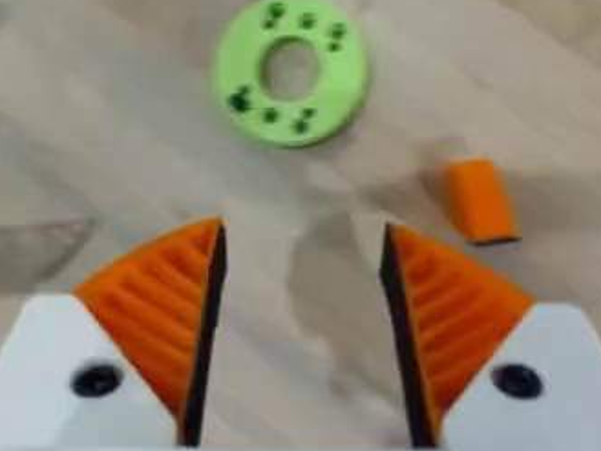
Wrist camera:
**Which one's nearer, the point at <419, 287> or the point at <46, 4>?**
the point at <419, 287>

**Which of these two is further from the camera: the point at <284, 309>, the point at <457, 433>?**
the point at <284, 309>

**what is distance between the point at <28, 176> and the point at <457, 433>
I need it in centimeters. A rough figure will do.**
~38 centimeters

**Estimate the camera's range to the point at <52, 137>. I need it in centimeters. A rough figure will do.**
~42 centimeters

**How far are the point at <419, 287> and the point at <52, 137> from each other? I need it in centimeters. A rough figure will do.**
~34 centimeters

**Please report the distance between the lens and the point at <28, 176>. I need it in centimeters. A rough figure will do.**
~43 centimeters

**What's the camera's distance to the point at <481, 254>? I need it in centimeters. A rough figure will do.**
~41 centimeters

